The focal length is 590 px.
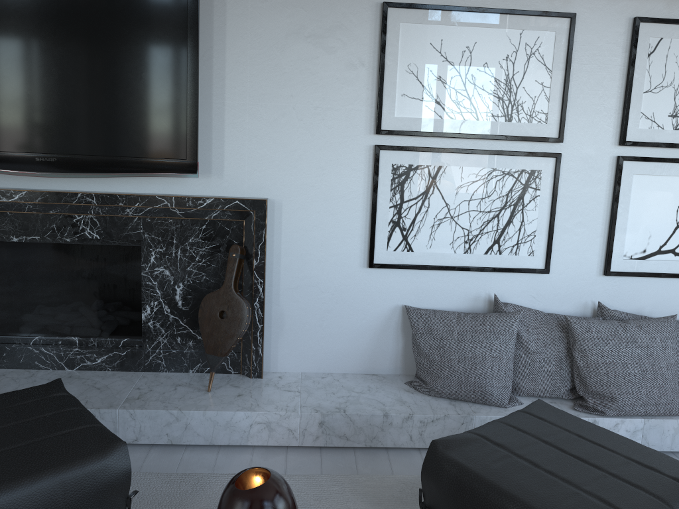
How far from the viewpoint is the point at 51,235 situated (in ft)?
7.88

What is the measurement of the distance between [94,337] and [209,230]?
695mm

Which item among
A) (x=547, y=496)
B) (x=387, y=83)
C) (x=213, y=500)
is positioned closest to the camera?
(x=547, y=496)

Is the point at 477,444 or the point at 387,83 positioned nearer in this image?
the point at 477,444

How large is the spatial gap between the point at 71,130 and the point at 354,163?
1.12 metres

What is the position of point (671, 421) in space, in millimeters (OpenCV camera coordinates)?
(1297, 746, 2296)

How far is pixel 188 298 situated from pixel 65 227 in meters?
0.57

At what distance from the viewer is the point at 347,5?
7.72 feet

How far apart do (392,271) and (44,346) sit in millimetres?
1517

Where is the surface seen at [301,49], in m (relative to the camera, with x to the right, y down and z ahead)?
(-0.15, -0.73, 2.37)

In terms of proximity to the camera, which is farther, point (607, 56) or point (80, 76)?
point (607, 56)

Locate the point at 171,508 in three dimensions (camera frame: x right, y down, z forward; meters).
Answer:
(-0.53, 0.88, 1.85)

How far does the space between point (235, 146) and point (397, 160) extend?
671 mm

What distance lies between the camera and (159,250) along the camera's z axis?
7.99 feet

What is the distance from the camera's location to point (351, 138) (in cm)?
244

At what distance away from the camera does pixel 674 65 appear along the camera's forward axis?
2444mm

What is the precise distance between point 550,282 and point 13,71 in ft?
7.67

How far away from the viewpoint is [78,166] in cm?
228

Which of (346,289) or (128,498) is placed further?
(346,289)

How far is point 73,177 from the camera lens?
2.29 metres

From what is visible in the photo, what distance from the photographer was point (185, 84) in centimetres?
225

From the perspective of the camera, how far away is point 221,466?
82.9 inches

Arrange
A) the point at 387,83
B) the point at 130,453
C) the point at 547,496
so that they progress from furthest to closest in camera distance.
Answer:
the point at 387,83, the point at 130,453, the point at 547,496
